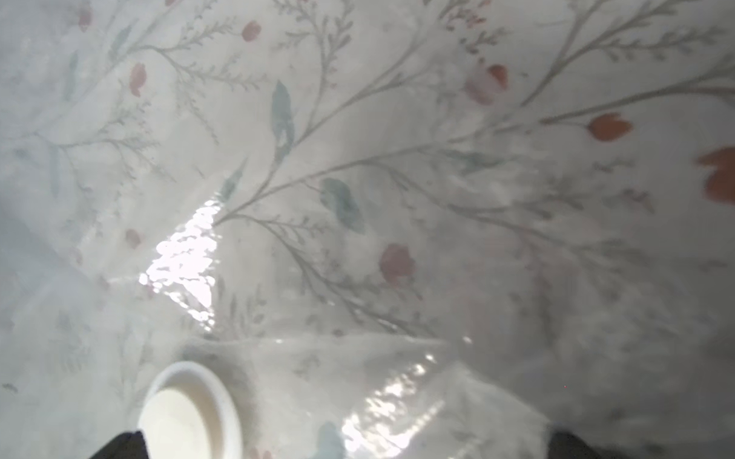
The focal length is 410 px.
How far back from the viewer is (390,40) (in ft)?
0.435

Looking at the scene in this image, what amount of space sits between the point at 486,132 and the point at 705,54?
0.157 ft

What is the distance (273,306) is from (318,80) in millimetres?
79

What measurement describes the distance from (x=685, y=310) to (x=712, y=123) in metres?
0.038

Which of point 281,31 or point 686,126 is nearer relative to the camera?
point 686,126

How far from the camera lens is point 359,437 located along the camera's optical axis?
12.8 centimetres

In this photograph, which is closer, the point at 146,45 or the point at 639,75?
the point at 639,75

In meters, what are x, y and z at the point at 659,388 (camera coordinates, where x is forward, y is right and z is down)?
(0.091, 0.063, 0.032)

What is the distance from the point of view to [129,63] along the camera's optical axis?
0.710 feet

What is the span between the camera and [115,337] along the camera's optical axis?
8.10 inches

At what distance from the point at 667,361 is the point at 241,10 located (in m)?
0.183

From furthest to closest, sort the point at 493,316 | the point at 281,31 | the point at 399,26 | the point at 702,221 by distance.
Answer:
the point at 281,31 → the point at 399,26 → the point at 493,316 → the point at 702,221

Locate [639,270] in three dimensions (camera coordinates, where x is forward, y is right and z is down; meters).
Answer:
(0.094, 0.061, 0.009)

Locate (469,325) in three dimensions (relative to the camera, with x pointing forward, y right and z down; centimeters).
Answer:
(11.3, 2.8, 2.4)

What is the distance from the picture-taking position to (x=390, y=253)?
0.127 m

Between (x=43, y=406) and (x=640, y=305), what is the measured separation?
0.313 m

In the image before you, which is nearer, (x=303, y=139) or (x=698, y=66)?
(x=698, y=66)

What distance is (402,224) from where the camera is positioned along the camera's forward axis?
0.412 feet

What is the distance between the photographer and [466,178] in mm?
116

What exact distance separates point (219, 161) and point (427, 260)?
103mm

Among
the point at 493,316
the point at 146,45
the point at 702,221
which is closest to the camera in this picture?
the point at 702,221

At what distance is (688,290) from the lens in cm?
8.9

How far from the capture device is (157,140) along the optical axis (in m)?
0.198
